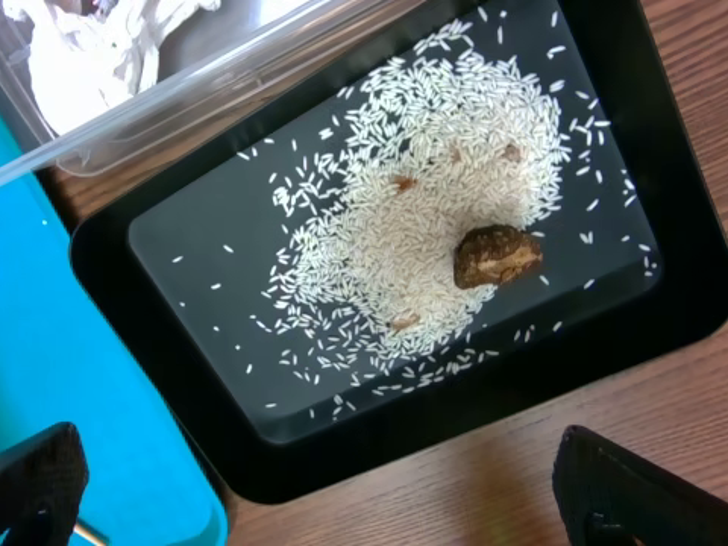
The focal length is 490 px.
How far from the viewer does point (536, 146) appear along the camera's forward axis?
9.73 inches

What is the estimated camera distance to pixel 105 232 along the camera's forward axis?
24.8 cm

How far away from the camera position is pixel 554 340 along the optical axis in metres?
0.279

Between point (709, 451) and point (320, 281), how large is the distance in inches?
9.68

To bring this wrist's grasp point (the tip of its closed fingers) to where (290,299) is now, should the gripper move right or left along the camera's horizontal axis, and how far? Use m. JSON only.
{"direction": "left", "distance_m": 0.033}

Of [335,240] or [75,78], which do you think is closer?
[75,78]

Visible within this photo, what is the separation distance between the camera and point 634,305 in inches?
10.72

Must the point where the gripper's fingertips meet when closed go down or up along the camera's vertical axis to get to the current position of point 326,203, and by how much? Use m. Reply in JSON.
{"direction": "up", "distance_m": 0.071}

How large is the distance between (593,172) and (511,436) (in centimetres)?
15.7

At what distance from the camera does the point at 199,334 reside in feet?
0.932

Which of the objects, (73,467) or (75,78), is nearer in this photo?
(73,467)

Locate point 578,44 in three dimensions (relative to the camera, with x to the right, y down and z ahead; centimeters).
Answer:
(9.8, -10.5, 23.3)

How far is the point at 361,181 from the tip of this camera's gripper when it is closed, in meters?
0.179

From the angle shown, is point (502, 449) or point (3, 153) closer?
point (3, 153)

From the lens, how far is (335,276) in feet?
0.887

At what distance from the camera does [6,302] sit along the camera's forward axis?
0.281 m

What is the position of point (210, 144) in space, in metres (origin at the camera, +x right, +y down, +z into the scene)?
(-0.074, -0.062, 0.231)

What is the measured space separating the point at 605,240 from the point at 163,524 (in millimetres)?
335

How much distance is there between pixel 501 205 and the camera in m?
0.255

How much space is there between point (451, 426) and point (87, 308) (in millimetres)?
222

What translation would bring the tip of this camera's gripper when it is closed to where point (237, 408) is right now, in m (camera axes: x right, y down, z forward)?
(-0.069, 0.050, 0.204)

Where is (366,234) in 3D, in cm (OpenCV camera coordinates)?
(0.1, -2.0, 26.2)

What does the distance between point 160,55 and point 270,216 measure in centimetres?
9.7

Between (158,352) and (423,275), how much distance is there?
152 mm

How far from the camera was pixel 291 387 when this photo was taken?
0.967 ft

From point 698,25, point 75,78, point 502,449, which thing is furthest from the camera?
point 502,449

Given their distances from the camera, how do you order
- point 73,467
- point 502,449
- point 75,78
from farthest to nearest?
point 502,449
point 75,78
point 73,467
